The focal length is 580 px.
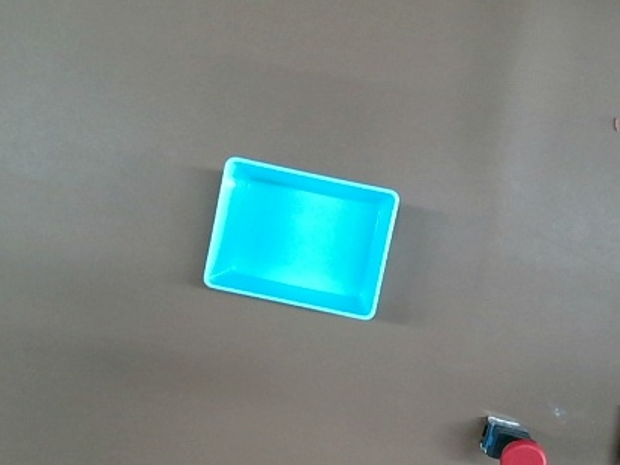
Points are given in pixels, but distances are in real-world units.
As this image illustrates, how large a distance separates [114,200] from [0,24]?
0.622ft

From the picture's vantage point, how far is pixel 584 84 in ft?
1.76

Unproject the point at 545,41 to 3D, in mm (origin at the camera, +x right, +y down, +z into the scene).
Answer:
(215, -174, 539)

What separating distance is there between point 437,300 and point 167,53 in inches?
13.33

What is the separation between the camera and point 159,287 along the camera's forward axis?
0.55 m

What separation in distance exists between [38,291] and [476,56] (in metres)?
0.46

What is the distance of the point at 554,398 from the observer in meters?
0.53

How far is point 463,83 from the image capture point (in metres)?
0.54

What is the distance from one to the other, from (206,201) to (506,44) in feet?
1.02

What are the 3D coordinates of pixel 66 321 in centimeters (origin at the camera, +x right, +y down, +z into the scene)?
(-23.1, 8.6, 55.5)

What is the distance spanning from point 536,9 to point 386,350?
341 mm

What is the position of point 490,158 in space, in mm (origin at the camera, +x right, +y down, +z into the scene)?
(167, -68, 540)

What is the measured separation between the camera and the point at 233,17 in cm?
55.2

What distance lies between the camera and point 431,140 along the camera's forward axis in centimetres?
54.3

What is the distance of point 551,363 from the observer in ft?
1.75

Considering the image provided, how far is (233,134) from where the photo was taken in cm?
55.1

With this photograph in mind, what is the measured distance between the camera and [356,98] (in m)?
0.55

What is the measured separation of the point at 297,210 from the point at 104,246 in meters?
0.18
